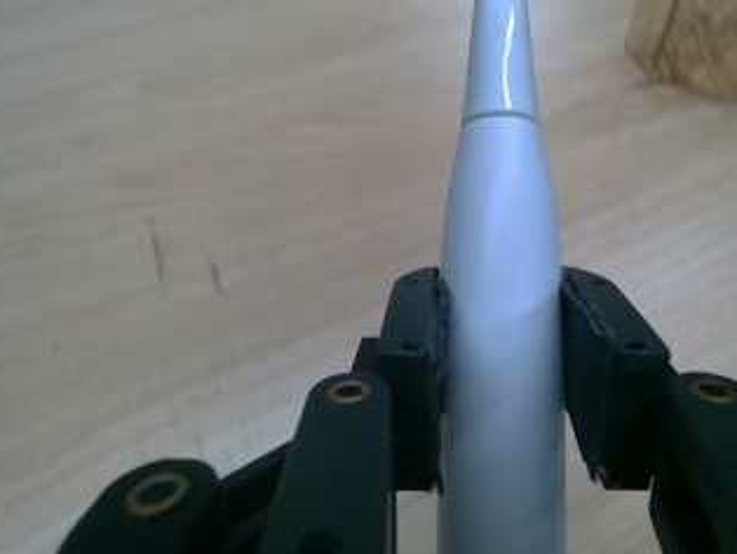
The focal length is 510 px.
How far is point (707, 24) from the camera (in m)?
0.235
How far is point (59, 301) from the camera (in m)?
0.206
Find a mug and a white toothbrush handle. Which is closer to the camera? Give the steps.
Mug: at (731, 38), depth ≈ 23.8 cm
White toothbrush handle: at (501, 292), depth ≈ 8.9 cm
Compare the depths: 8.9 < 23.8
Answer: white toothbrush handle
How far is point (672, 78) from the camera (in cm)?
26.7
